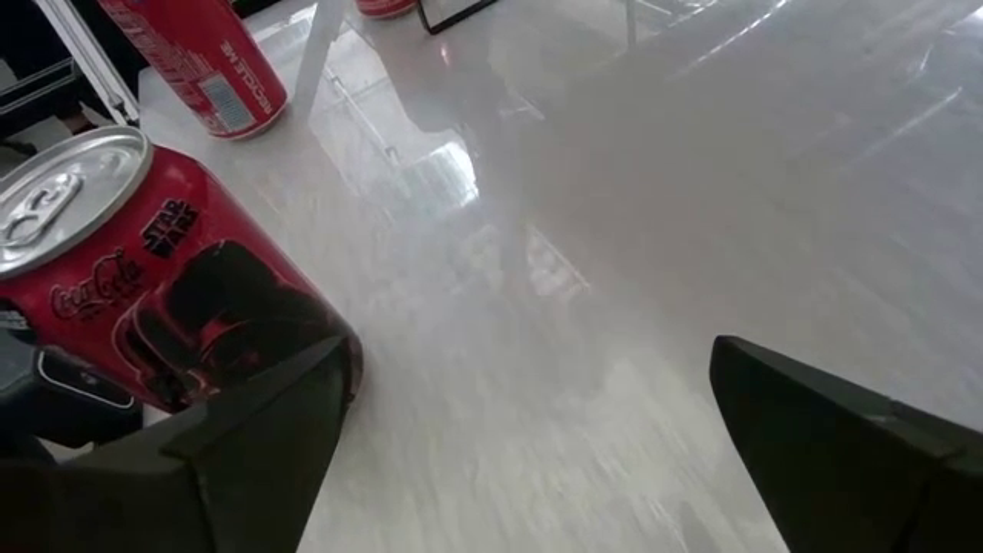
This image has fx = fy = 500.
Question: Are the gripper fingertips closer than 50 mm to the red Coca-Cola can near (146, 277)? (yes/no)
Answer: no

